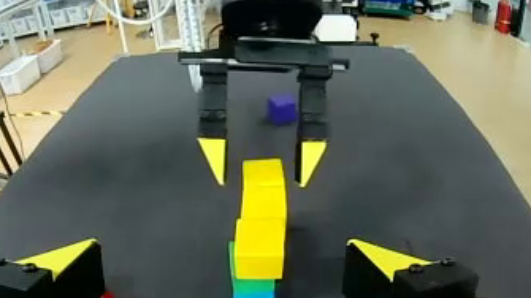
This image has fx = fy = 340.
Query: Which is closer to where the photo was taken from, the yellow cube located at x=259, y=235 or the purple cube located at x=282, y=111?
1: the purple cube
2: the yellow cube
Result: 2
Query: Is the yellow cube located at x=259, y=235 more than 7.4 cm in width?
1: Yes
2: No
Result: 2
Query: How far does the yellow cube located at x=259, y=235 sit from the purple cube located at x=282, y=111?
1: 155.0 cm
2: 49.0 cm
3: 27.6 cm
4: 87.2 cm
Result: 3
